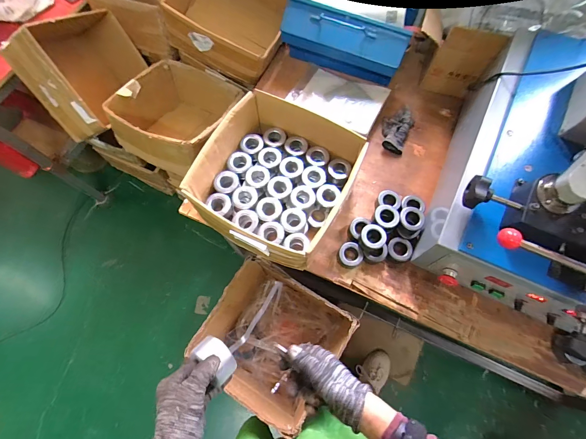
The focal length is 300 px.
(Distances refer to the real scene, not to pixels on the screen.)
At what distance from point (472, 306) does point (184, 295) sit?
1.126 m

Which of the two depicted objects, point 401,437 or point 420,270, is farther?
point 420,270

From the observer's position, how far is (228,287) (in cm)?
73.8

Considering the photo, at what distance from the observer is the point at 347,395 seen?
36.7cm

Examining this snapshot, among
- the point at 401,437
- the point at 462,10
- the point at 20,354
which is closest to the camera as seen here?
the point at 401,437

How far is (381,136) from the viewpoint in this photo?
87.7 cm

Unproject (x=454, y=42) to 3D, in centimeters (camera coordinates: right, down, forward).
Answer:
(40.8, -44.7, 74.8)

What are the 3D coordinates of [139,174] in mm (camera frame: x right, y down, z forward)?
(-624, -185, 1210)

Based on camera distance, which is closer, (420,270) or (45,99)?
(420,270)

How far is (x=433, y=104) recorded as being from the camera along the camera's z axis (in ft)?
2.970

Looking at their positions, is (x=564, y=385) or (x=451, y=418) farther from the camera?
(x=451, y=418)

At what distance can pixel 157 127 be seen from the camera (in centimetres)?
108.7

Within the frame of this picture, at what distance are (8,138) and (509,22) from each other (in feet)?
5.068

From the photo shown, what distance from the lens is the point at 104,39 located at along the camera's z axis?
1.035 m

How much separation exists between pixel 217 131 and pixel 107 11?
29.19 inches

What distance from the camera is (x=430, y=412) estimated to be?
1.182m

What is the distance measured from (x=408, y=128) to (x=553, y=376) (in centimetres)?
68.7

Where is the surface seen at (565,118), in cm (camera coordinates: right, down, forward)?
(55.4, -20.6, 60.3)

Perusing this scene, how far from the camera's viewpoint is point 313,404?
0.402 meters

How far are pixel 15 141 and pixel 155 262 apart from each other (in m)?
0.667

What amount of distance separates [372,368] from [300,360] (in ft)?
3.020

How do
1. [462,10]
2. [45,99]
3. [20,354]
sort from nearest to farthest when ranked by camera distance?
[462,10] < [45,99] < [20,354]

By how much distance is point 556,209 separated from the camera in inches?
20.15
